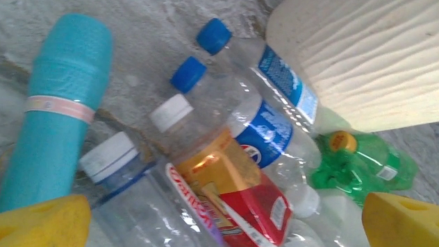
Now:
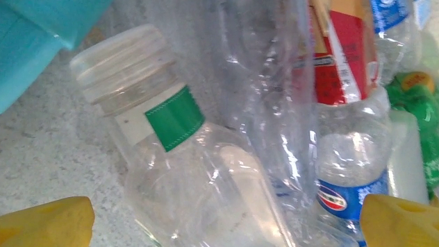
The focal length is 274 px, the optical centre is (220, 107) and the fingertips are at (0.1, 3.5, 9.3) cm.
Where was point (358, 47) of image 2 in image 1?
[253, 211]
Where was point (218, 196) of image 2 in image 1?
out of view
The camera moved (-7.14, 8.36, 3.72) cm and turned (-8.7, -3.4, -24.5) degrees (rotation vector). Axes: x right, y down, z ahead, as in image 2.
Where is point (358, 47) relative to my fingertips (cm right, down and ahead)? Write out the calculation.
Same point in image 1: (253, 211)
Lens distortion: small
With the camera's turn undone = (253, 211) rotated by (8.7, 3.4, 24.5) degrees = (231, 175)
Parallax in y = 175 − 47 = 128 px
Pixels from centre = 175 − 107 = 68 px
Depth = (focal length × move down − pixels from centre × move ahead) / parallax = (274 × 8.36 − 68 × 3.72) / 128 = (2290.64 − 252.96) / 128 = 2037.68 / 128 = 15.9 cm
Right of the camera = (x − centre x) × depth / focal length = (358 − 220) × 15.9 / 274 = 8.0 cm
Down from the camera = (y − centre y) × depth / focal length = (47 − 107) × 15.9 / 274 = -3.5 cm
From the fingertips = (right, down, depth) − fingertips = (8.0, -3.5, 15.9) − (0.1, 3.5, 9.3) = (7.9, -7.0, 6.6) cm
Between the fingers? no
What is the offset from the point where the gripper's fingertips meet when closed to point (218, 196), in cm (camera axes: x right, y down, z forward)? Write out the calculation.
Same point in image 1: out of view, so can't triangulate
Estimated depth ≈ 15.0 cm
Right of the camera = (x − centre x) × depth / focal length = (218 − 220) × 15.0 / 274 = -0.1 cm
Down from the camera = (y − centre y) × depth / focal length = (196 − 107) × 15.0 / 274 = 4.9 cm
From the fingertips = (right, down, depth) − fingertips = (-0.1, 4.9, 15.0) − (0.1, 3.5, 9.3) = (-0.2, 1.4, 5.7) cm
Between the fingers? no
